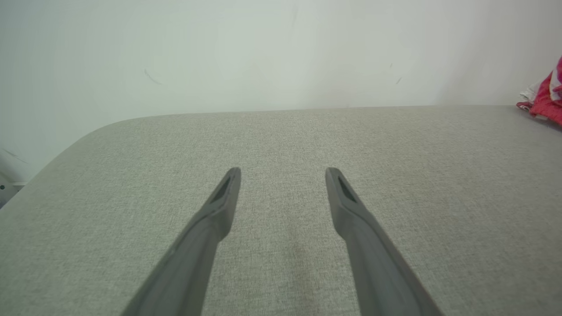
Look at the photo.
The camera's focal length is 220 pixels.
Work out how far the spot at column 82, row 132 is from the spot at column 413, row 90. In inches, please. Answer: approx. 32.7 inches
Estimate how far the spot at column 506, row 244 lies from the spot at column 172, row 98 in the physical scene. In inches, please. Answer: approx. 22.4 inches
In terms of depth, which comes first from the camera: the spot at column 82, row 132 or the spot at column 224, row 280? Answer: the spot at column 224, row 280
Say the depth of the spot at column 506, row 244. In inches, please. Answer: approx. 6.1 inches
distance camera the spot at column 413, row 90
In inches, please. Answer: approx. 20.7 inches
